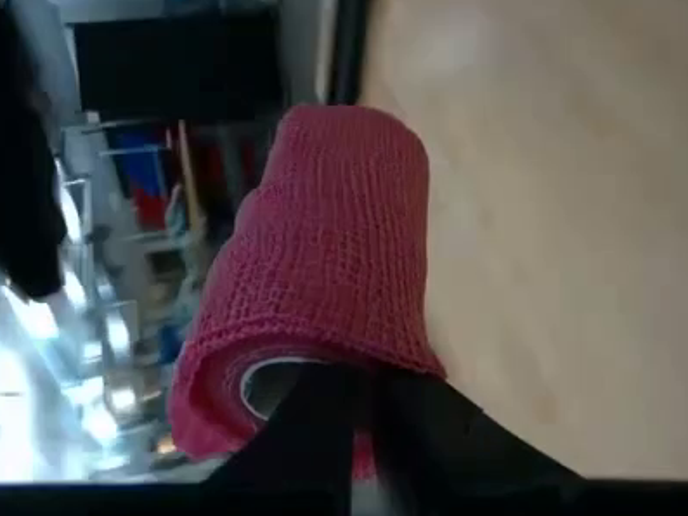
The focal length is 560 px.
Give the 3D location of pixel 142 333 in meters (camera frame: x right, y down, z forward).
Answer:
(-1.914, 0.717, 5.216)

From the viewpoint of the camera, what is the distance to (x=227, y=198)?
4058 millimetres

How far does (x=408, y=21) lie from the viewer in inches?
20.84

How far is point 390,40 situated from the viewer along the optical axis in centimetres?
57.7

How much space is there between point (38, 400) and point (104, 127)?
2.436 meters

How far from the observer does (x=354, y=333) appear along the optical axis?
92mm

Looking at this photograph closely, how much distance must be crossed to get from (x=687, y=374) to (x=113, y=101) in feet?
14.971

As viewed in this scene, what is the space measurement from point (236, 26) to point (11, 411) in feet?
11.864

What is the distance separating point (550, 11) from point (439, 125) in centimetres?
16.7

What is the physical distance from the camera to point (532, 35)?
35.7 cm

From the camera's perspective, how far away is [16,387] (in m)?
4.518

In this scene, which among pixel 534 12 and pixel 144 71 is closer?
pixel 534 12

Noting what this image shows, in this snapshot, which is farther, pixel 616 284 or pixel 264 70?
pixel 264 70

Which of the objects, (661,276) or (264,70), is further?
(264,70)

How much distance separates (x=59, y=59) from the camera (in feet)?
15.392

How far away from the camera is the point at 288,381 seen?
101 millimetres

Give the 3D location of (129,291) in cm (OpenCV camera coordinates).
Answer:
(-203.8, 32.0, 519.9)

